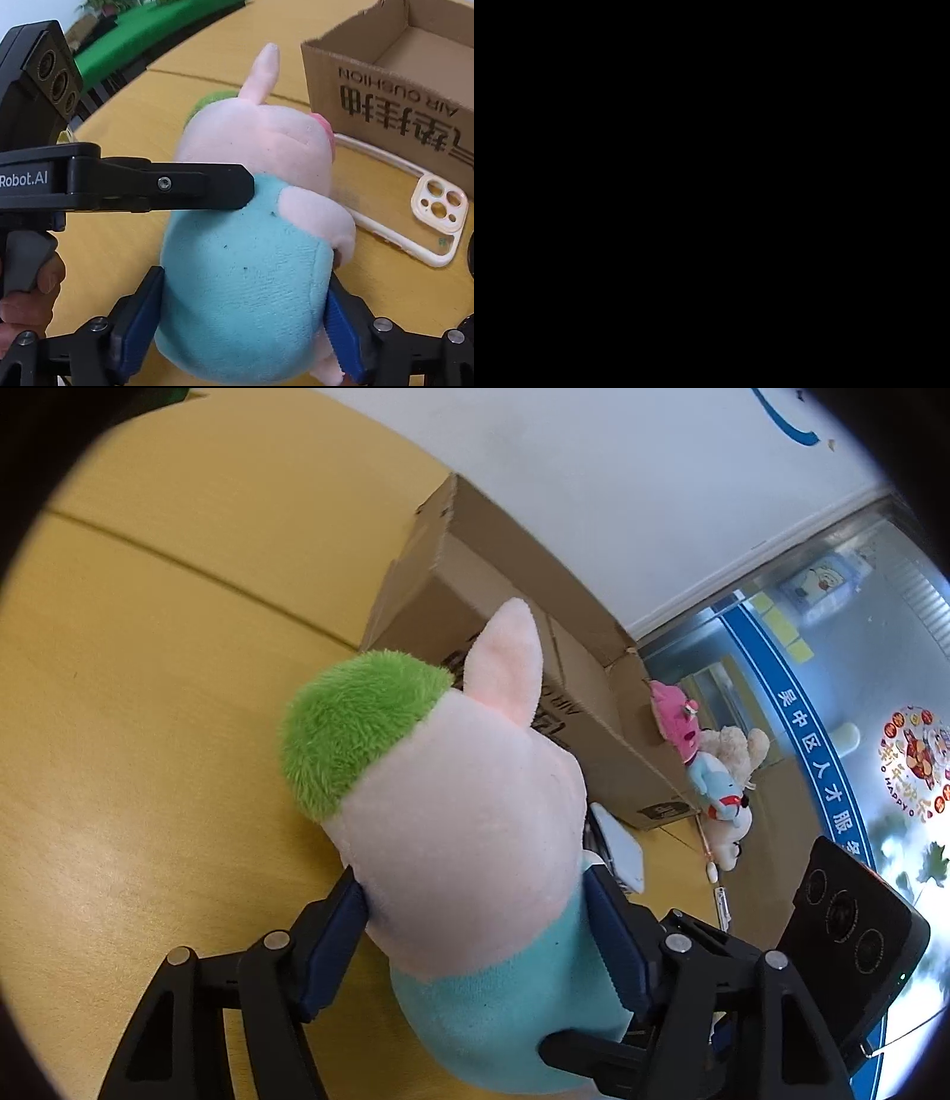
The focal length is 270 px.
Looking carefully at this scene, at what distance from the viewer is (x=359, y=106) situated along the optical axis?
0.222m

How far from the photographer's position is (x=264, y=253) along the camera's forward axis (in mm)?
99

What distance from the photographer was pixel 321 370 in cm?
11.3

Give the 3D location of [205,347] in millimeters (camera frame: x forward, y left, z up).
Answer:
(97, 13, -63)

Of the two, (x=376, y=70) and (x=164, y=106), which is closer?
(x=376, y=70)

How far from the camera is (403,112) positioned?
0.189 meters

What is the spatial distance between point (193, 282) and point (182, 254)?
0.49 inches

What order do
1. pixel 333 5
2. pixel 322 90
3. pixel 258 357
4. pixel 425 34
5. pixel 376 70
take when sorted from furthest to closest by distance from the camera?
1. pixel 333 5
2. pixel 425 34
3. pixel 322 90
4. pixel 376 70
5. pixel 258 357

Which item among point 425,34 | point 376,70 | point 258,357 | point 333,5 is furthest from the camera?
point 333,5

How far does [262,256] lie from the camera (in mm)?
99

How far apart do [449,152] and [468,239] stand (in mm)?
75

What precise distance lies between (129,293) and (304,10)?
0.618m

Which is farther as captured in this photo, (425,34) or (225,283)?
(425,34)

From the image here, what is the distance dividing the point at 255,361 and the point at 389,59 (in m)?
0.379

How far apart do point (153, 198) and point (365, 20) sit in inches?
13.31

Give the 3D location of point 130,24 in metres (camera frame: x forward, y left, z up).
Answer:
(0.986, 0.483, 0.765)

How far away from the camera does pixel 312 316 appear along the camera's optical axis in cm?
9.3

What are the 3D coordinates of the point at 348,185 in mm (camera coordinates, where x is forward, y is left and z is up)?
(215, -94, 7)

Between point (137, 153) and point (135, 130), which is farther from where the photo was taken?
point (135, 130)

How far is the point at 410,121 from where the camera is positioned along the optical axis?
18.9cm

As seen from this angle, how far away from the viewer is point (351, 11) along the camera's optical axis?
437 mm

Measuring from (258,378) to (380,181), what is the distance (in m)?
0.181

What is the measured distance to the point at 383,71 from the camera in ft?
0.572
